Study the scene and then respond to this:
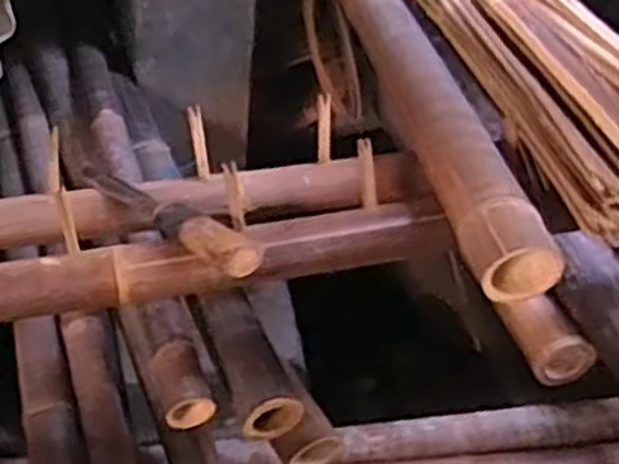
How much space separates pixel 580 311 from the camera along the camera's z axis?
53.23 inches

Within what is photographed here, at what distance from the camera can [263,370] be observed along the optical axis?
3.449 feet

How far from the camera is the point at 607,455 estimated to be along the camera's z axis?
1.343 meters

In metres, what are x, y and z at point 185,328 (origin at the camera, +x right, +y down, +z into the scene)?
(-0.149, 0.114, 1.040)

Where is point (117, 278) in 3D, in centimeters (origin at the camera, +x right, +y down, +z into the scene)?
(-19.1, 4.6, 86.0)

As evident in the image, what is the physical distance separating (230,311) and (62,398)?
11.67 inches

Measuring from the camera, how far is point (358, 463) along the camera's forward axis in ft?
4.413

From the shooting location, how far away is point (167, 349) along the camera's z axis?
1.019 m

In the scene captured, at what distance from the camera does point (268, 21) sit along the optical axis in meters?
1.648

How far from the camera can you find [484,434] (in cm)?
137.4

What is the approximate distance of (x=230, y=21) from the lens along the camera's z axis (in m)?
1.386

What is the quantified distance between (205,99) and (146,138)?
0.663ft

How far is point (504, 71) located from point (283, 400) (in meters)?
0.434

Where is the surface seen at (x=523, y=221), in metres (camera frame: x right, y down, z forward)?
(0.185, -0.010, 0.818)

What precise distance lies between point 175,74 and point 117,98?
0.407 ft

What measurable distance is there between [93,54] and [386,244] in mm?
736

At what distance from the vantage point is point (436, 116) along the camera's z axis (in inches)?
36.40
